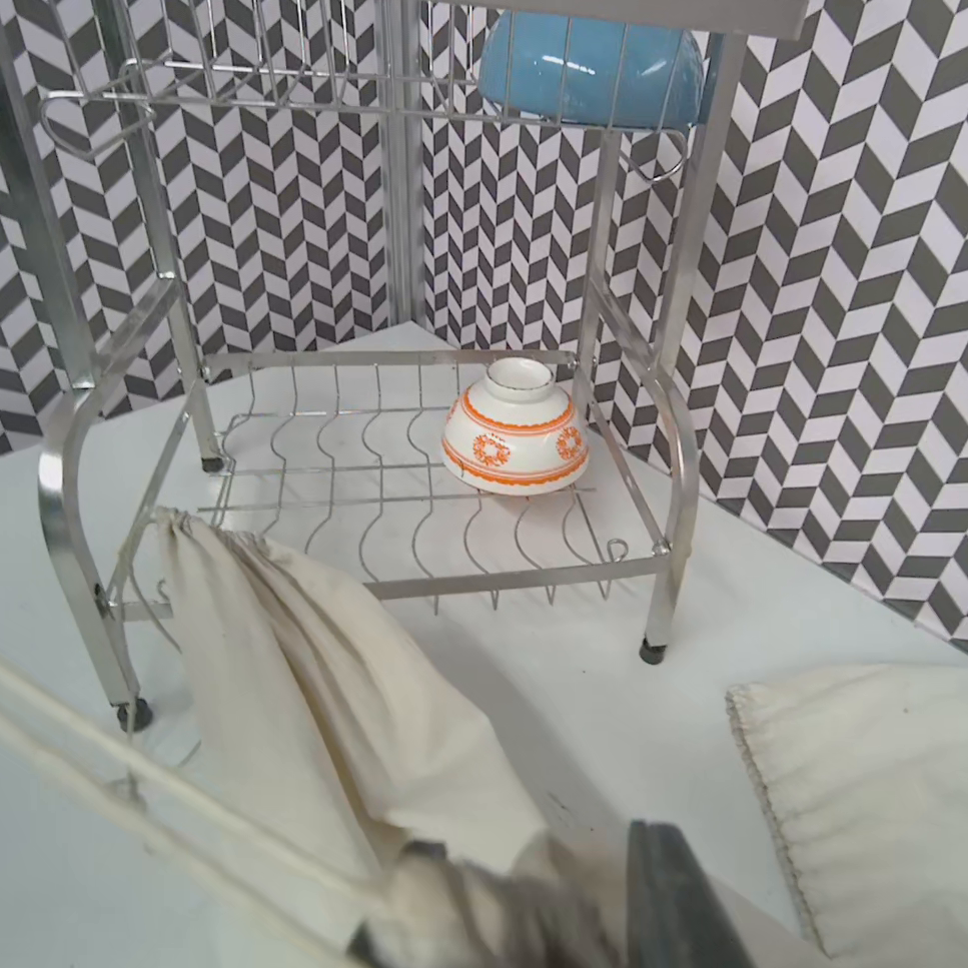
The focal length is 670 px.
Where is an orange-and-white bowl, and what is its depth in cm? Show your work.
Location: (517, 439)
Edge pixels: (515, 357), (515, 495)
Size in the image = 495 - 357 = 138 px
Real size: about 10.1 cm
Depth = focal length * real size / size in the image = 670 * 10.1 / 138 = 49.0 cm
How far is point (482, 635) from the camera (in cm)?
44.6
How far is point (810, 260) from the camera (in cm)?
46.7
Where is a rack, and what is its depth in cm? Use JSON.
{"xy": [289, 22], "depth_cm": 62.8}
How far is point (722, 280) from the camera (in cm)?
52.5
